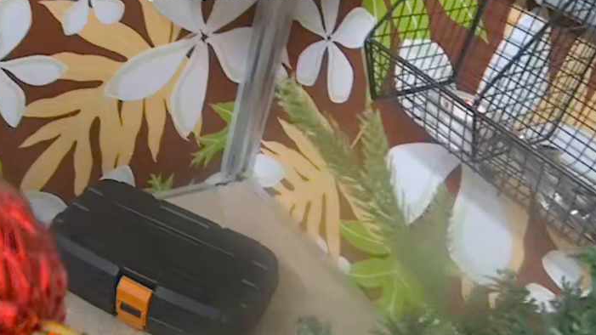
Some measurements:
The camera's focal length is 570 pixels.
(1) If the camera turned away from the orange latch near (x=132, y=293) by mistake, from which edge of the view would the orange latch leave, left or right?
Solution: left
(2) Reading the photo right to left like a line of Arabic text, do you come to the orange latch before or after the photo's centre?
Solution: after
